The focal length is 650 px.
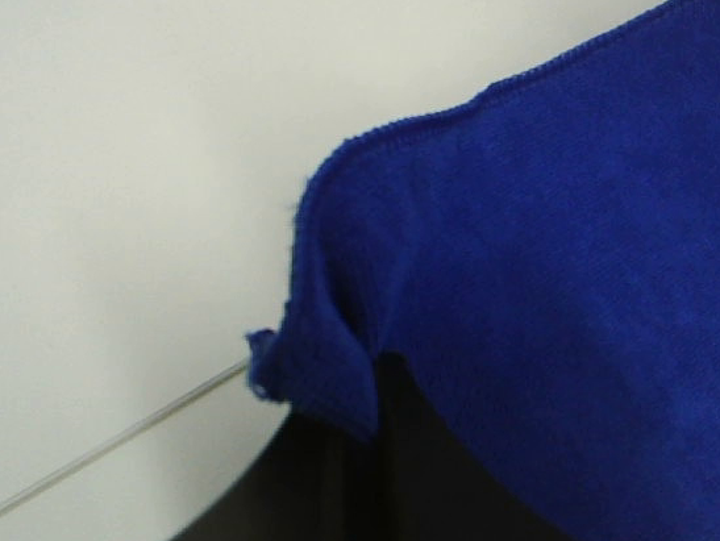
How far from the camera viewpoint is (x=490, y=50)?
0.280 m

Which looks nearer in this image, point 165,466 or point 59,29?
point 165,466

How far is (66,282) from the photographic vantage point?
10.33 inches

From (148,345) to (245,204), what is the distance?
6.7 cm

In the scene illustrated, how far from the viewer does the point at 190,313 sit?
0.827ft

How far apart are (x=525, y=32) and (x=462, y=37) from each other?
27 millimetres

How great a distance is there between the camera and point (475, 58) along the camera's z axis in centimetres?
27.9

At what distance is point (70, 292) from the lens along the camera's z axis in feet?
0.855

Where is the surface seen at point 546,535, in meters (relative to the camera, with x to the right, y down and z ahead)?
(0.019, 0.027, 0.068)

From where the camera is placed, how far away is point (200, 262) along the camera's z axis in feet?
0.849

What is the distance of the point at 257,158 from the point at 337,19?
0.263 ft

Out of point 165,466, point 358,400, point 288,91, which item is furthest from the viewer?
point 288,91

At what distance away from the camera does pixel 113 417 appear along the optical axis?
0.240m

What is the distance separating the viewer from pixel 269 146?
0.275 meters

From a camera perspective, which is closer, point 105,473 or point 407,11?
point 105,473

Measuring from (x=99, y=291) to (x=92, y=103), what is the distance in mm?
94

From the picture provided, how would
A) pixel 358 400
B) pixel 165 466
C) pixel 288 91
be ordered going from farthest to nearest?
pixel 288 91 → pixel 165 466 → pixel 358 400

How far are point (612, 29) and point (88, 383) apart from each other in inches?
9.78

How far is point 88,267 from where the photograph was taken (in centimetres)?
26.3

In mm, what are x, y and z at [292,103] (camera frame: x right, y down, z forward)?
(-30, -74, 282)

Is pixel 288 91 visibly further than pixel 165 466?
Yes

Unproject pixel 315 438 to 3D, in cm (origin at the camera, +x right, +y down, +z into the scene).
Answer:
(-0.6, 2.2, 8.8)

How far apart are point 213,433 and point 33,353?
0.081 metres
